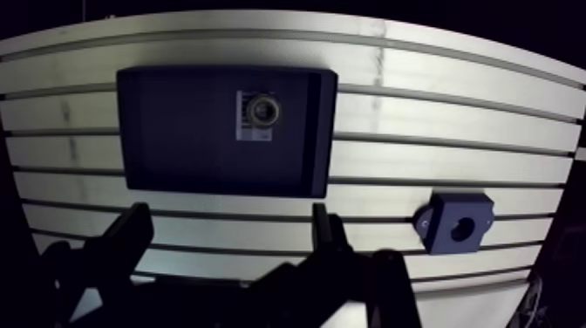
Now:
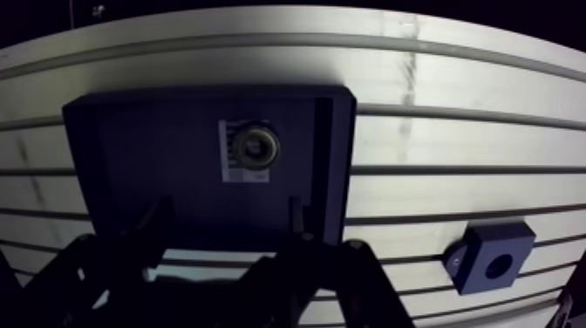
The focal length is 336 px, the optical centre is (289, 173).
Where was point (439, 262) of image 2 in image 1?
[411, 224]
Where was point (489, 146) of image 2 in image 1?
[446, 123]
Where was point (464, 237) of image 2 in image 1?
[430, 202]
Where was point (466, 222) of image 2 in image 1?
[431, 189]
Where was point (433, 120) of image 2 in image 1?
[398, 99]
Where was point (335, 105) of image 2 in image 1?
[322, 79]
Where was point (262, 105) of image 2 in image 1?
[269, 80]
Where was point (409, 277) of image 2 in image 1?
[386, 238]
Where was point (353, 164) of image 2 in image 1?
[335, 131]
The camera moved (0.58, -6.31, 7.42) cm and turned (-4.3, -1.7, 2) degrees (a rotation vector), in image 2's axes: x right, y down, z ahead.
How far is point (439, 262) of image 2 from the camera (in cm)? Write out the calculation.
Match in image 1: (411, 224)
Lens distortion: too large to triangulate
Depth by eye: about 31.3 cm
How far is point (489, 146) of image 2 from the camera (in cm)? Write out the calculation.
Match in image 1: (446, 123)
Lens distortion: too large to triangulate
Depth by eye: about 25.2 cm
